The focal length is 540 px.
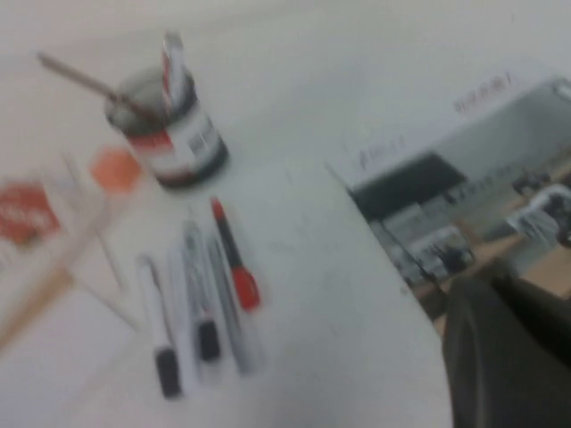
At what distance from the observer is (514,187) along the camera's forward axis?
428 millimetres

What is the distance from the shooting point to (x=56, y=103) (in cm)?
78.3

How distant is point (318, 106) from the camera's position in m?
0.583

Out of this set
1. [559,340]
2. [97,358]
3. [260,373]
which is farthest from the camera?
[97,358]

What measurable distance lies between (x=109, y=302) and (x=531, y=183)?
0.371 metres

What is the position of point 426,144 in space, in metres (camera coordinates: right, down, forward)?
(0.134, -0.069, 0.491)

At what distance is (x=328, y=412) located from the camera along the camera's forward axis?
359 millimetres

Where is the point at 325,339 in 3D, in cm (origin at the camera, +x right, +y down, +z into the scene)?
(3.4, 8.7, 39.4)

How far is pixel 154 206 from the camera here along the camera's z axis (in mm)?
558

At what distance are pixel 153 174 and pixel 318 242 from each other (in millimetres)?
192

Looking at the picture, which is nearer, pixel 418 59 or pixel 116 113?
pixel 116 113

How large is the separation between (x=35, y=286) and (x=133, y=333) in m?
0.142

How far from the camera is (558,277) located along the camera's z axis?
367 millimetres

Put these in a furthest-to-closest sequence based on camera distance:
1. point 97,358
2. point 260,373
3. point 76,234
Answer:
point 76,234, point 97,358, point 260,373

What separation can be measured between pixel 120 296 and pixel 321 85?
0.316 metres

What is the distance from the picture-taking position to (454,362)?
0.361 feet

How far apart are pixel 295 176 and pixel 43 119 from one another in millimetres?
439

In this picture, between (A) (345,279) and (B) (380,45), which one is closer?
(A) (345,279)

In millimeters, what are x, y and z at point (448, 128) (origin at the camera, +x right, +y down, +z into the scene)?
(155, -84, 495)

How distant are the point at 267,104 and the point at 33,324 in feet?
1.091

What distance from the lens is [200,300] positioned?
453mm

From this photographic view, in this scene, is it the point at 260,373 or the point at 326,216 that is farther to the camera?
the point at 326,216

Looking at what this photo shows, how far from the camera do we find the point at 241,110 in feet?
2.055
